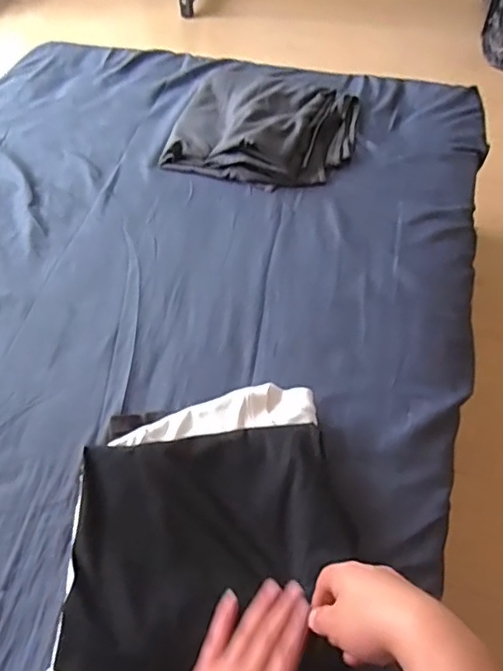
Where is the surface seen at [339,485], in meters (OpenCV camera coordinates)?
(0.097, 0.166, 0.625)

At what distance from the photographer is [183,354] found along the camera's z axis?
0.738 m

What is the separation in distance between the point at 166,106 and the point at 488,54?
1.126 m

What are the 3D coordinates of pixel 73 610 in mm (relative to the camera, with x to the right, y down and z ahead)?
(-160, 248, 501)

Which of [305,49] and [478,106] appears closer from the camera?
[478,106]

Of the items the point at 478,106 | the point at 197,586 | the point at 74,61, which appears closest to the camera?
the point at 197,586

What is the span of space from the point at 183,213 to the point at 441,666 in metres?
0.734

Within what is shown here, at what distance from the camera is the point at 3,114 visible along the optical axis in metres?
1.086

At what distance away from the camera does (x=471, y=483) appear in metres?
0.974

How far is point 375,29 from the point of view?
1.962 meters

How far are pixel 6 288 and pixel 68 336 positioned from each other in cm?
13.6

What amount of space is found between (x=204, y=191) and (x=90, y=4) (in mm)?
1709

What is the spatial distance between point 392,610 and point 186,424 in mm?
348

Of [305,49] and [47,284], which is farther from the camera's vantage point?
[305,49]

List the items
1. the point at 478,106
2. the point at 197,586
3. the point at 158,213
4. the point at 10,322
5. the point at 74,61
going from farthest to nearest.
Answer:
the point at 74,61
the point at 478,106
the point at 158,213
the point at 10,322
the point at 197,586

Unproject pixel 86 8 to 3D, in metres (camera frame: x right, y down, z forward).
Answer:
(-0.631, -1.251, 2.155)

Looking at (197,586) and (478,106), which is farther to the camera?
(478,106)

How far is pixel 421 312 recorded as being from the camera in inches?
29.79

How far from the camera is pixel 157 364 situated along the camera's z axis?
2.395ft

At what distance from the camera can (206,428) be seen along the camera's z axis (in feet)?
2.099

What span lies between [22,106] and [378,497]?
3.255 ft

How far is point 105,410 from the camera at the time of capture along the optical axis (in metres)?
0.689

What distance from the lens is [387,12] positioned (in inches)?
76.28
